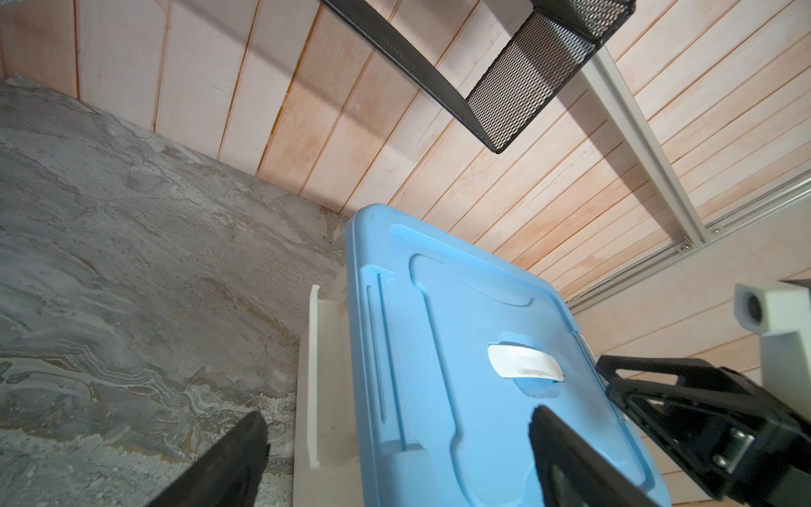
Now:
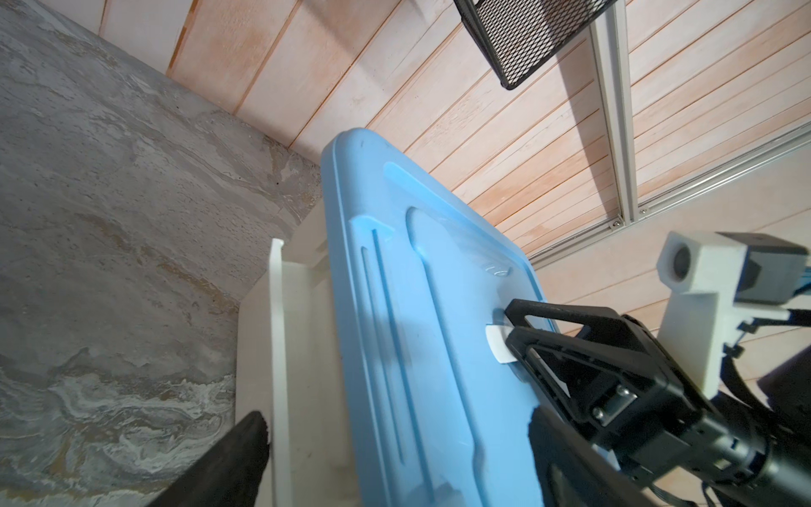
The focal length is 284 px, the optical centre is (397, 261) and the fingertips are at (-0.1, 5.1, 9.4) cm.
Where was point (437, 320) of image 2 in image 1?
[432, 336]
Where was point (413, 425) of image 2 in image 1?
[395, 399]
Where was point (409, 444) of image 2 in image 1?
[390, 411]
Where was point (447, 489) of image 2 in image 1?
[417, 446]
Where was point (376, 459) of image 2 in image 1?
[366, 416]
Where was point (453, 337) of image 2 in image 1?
[445, 350]
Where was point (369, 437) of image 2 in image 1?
[363, 402]
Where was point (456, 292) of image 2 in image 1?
[453, 319]
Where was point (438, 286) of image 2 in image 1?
[434, 312]
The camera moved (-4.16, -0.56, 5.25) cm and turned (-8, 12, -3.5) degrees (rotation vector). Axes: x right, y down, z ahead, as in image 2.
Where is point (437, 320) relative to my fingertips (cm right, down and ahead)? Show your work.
In image 1: (432, 336)
Lens distortion: small
With the camera's turn undone = (432, 336) rotated by (8, -12, 3.5) degrees = (369, 295)
Parallax in x = 369 - 437 = -68 px
Pixels from centre = 369 - 397 = -28 px
Depth = (focal length * move right - pixels from centre * move ahead) / parallax = (284 * (-4.16) - (-28) * 5.25) / (-68) = (-1181.44 - (-147)) / (-68) = -1034.44 / (-68) = 15.2 cm
Right of the camera ≈ 2.1 cm
Down from the camera ≈ 2.9 cm
Offset = (right, down, depth) - fingertips = (2.1, 2.9, 15.2) - (-0.1, 5.1, 9.4) = (2.2, -2.2, 5.8) cm
Would the fingertips close on that exact spot? no
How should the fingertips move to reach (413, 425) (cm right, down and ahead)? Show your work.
In image 1: (395, 399)
Lens distortion: small
With the camera's turn undone = (395, 399) rotated by (8, -12, 3.5) degrees = (329, 353)
Parallax in x = 329 - 413 = -84 px
Pixels from centre = 329 - 397 = -68 px
Depth = (focal length * move right - pixels from centre * move ahead) / parallax = (284 * (-4.16) - (-68) * 5.25) / (-84) = (-1181.44 - (-357)) / (-84) = -824.44 / (-84) = 9.8 cm
Right of the camera ≈ 0.6 cm
Down from the camera ≈ 5.3 cm
Offset = (right, down, depth) - fingertips = (0.6, 5.3, 9.8) - (-0.1, 5.1, 9.4) = (0.7, 0.2, 0.4) cm
Would the fingertips close on that exact spot? yes
